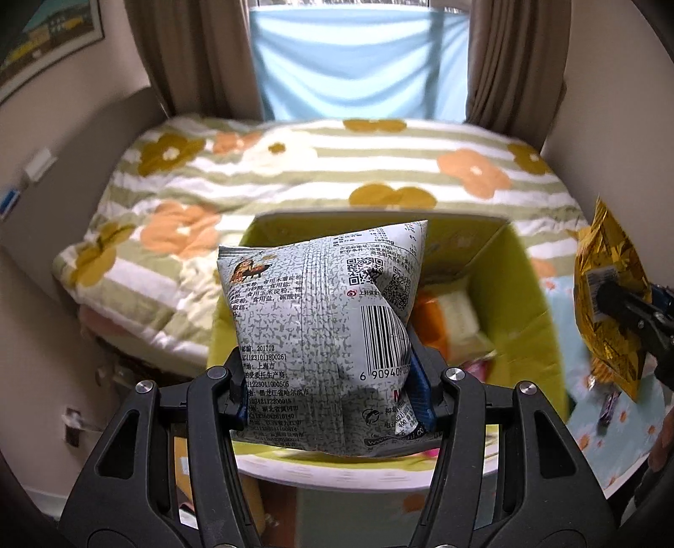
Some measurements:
[INFO] pixel of the striped quilt: (x=319, y=177)
[INFO] camera proximity pixel (x=423, y=70) vs the grey bag located at (x=319, y=332): the grey bag located at (x=319, y=332)
[INFO] distance camera to pixel (x=436, y=213): 26.3 cm
[INFO] range pixel (x=278, y=107) to pixel (x=139, y=325): 128.0 cm
